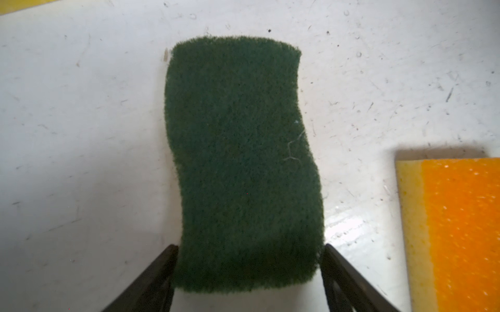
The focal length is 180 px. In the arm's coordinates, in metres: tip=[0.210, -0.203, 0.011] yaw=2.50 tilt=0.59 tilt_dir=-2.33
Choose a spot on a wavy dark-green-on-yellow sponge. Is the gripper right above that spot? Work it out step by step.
Wavy dark-green-on-yellow sponge: pixel (252, 238)
Where the gripper would land: (247, 253)
Error right in the picture ≈ 0.000 m
Error up in the picture ≈ 0.013 m
Picture right, in the arm's axes = (cos(yaw), sin(yaw)) = (cos(2.50), sin(2.50)) = (-0.801, 0.598)
Picture up, in the arm's axes = (-sin(yaw), cos(yaw)) = (-0.598, -0.801)
Move = error right × picture right + error up × picture up = 0.000 × (-0.801, 0.598) + 0.013 × (-0.598, -0.801) = (-0.008, -0.010) m
Goal = tip + move = (0.210, -0.203) + (-0.008, -0.010) = (0.202, -0.213) m
Length of the move = √((-0.008)² + (-0.010)²) = 0.013 m
Lined up (within 0.02 m)? 0.013 < 0.02, so yes
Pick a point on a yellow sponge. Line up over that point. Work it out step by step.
Yellow sponge: pixel (448, 190)
Where the gripper would land: (247, 253)
Error right in the picture ≈ 0.102 m
Error up in the picture ≈ 0.032 m
Picture right, in the arm's axes = (cos(yaw), sin(yaw)) = (cos(2.50), sin(2.50)) = (-0.801, 0.598)
Picture up, in the arm's axes = (-sin(yaw), cos(yaw)) = (-0.598, -0.801)
Move = error right × picture right + error up × picture up = 0.102 × (-0.801, 0.598) + 0.032 × (-0.598, -0.801) = (-0.101, 0.035) m
Goal = tip + move = (0.210, -0.203) + (-0.101, 0.035) = (0.109, -0.168) m
Length of the move = √((-0.101)² + 0.035²) = 0.107 m
Lined up already (within 0.02 m)? 0.107 ≥ 0.02, so no
